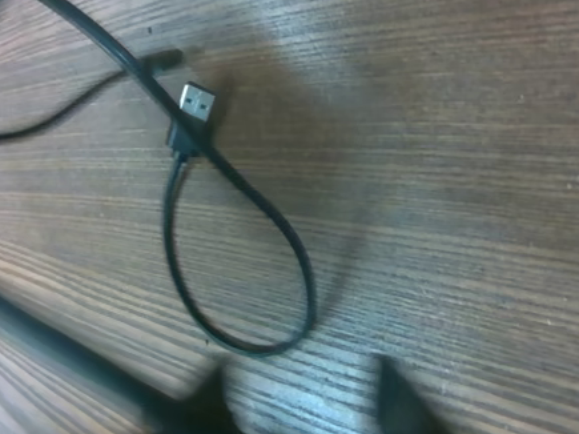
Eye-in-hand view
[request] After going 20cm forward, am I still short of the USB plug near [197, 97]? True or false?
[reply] False.
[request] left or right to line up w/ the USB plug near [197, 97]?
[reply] Left.
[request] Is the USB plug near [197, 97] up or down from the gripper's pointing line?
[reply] Up.
